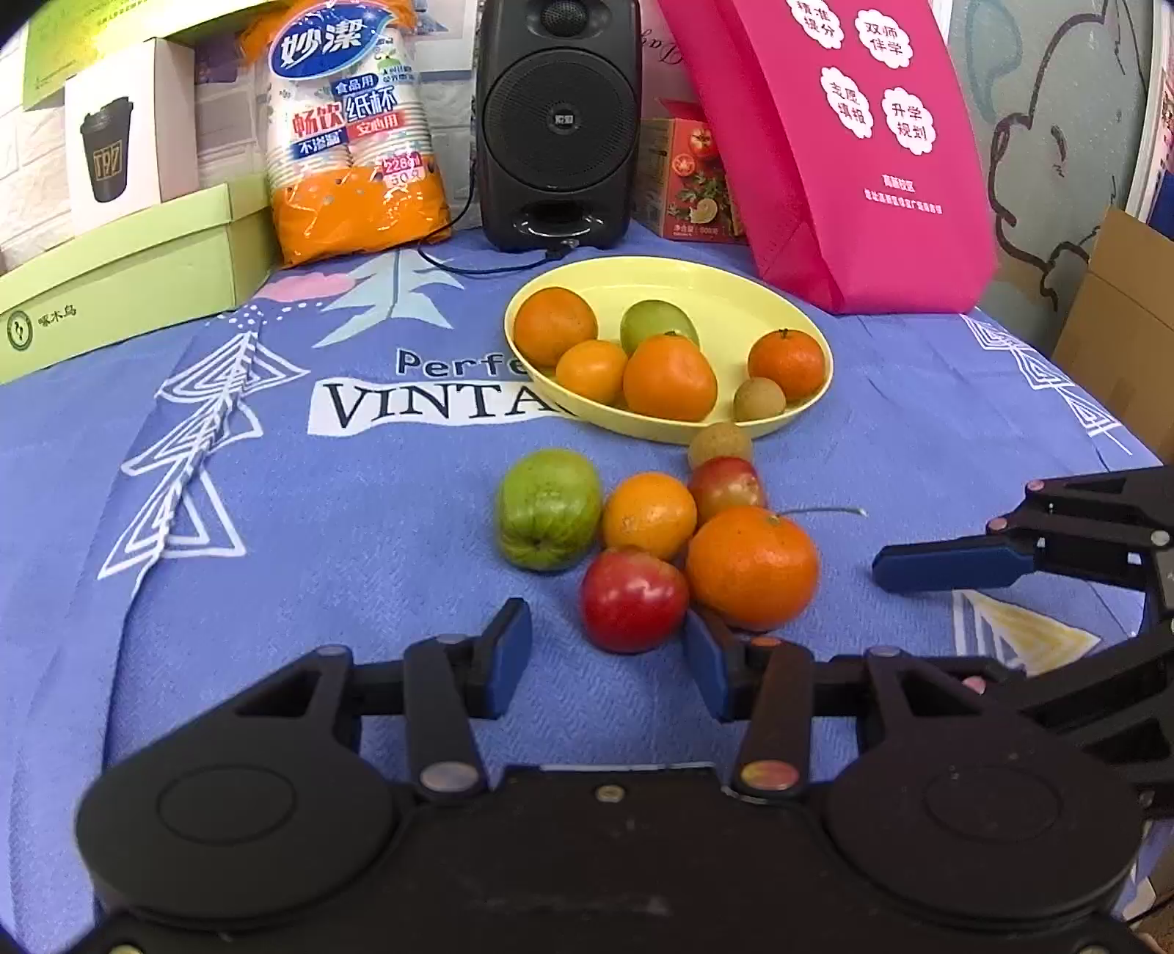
Input: Which is farther from the spot the photo was taken from, the green fruit or the pink bag?
Output: pink bag
Input: For the red apple, is its width over 1 cm? Yes or no?
Output: Yes
Input: Does the green fruit surpass 2 cm in width? Yes or no?
Output: Yes
Input: How far away does the yellow plate sit from the point where this was shot? I need it in centimetres. Just the number.
Output: 34.9
